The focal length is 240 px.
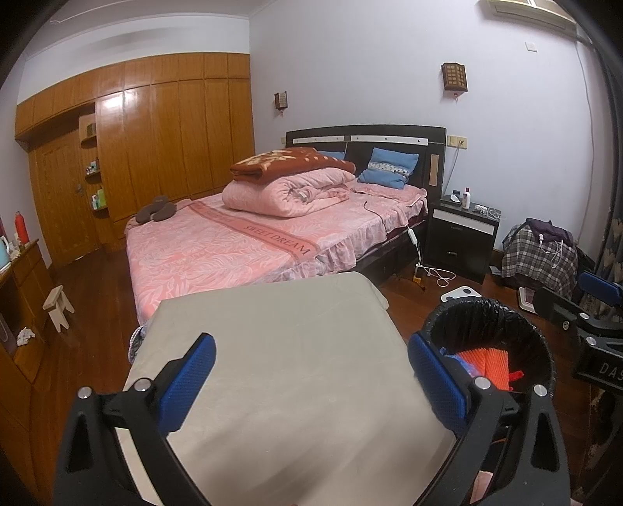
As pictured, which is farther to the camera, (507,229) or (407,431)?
(507,229)

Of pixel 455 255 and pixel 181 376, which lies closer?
pixel 181 376

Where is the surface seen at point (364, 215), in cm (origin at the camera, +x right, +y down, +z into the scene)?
(29.6, -28.1, 130.0)

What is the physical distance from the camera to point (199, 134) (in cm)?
263.7

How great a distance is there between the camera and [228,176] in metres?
3.209

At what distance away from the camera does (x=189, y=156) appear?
2685 millimetres

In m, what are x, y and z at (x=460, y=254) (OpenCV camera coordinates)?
(1.036, -0.078, 1.435)

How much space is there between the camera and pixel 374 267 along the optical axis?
133.1cm

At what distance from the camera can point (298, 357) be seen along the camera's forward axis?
1.366 feet

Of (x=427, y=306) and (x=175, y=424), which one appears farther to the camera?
(x=427, y=306)

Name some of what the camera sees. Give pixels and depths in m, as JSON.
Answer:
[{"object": "table", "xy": [280, 350], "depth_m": 0.432}]

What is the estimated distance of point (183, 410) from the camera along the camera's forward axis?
7.0cm

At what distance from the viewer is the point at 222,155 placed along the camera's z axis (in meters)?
3.015

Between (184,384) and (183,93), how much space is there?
3.557 metres

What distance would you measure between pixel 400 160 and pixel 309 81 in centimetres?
152.7

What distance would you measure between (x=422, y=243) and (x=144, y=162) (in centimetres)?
320.9

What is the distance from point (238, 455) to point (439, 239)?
1.681m

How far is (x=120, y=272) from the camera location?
184.6 cm
